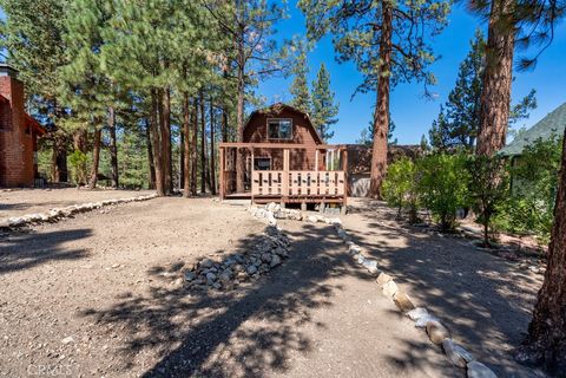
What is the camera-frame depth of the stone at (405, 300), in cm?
301.2
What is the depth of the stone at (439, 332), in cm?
245.7
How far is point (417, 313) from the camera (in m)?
2.783
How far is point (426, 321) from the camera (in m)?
2.662
